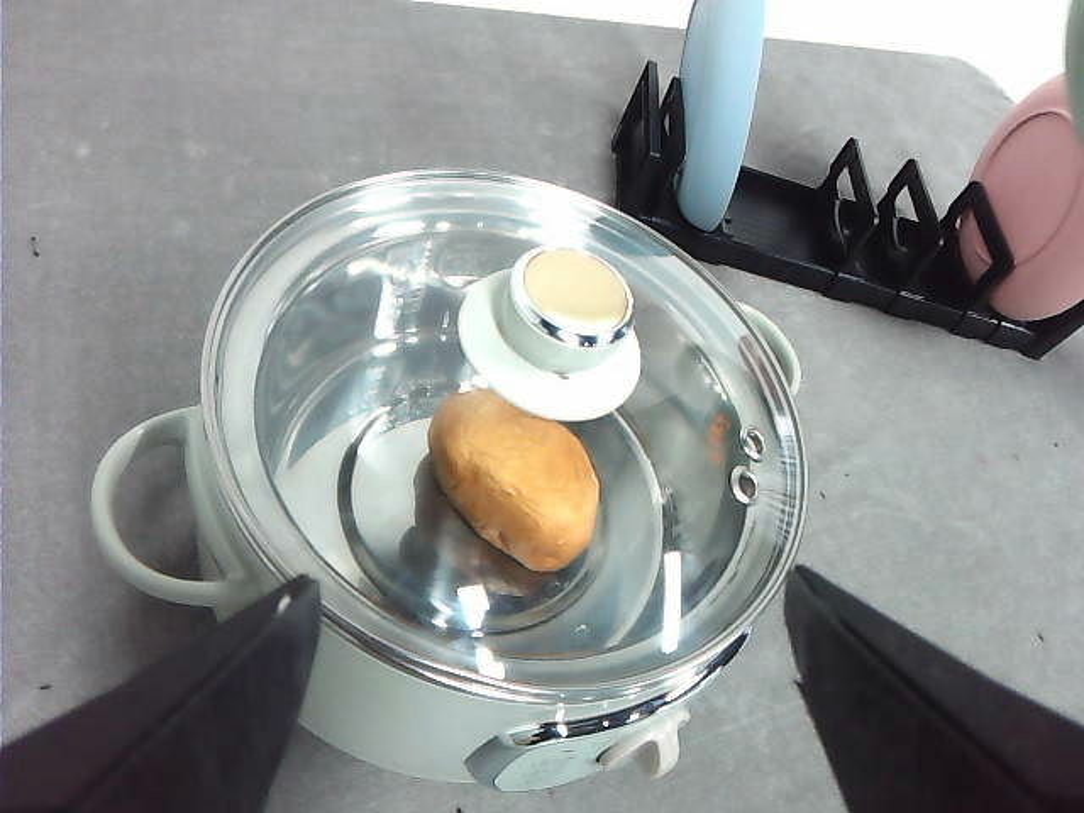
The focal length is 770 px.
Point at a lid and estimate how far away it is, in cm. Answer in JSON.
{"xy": [332, 356], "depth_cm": 35.7}
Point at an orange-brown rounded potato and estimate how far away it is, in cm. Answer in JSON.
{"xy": [514, 470], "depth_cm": 33.3}
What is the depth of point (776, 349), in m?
0.40
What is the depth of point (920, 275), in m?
0.66
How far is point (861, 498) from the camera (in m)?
0.53
